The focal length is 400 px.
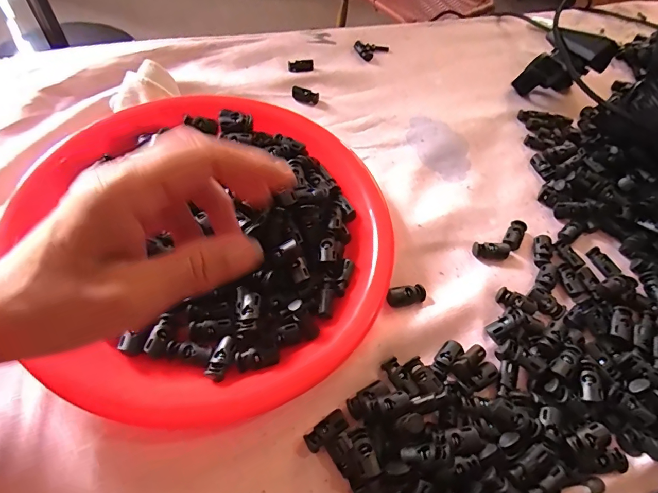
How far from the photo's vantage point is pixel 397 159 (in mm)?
379

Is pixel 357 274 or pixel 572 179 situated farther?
pixel 572 179

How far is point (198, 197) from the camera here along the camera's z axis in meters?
0.222

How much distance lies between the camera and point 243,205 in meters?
0.280

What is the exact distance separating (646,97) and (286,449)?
0.432 m

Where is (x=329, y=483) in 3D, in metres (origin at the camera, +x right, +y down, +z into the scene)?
(0.000, 0.135, 0.230)

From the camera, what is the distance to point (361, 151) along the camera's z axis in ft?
1.244

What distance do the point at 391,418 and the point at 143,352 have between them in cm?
15.6

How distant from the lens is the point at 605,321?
284mm

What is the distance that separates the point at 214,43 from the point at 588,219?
41.2 centimetres

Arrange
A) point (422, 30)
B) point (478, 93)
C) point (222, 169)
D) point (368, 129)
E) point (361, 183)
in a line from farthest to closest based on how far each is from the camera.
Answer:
1. point (422, 30)
2. point (478, 93)
3. point (368, 129)
4. point (361, 183)
5. point (222, 169)

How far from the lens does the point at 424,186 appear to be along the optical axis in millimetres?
359

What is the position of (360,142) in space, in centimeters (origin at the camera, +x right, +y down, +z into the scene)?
(3.0, -9.9, 38.8)

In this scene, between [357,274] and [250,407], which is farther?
[357,274]

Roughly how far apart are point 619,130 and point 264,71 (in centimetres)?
36.5

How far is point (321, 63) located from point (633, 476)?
0.436m

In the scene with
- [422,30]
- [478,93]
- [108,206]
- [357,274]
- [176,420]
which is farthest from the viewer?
[422,30]

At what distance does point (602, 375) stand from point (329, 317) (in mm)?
179

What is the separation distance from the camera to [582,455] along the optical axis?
0.237 metres

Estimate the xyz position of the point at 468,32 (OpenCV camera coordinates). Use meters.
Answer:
(0.179, -0.275, 0.519)

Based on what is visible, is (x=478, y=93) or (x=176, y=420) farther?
(x=478, y=93)

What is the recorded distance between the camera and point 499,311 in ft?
0.981

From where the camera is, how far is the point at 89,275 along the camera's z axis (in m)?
0.160
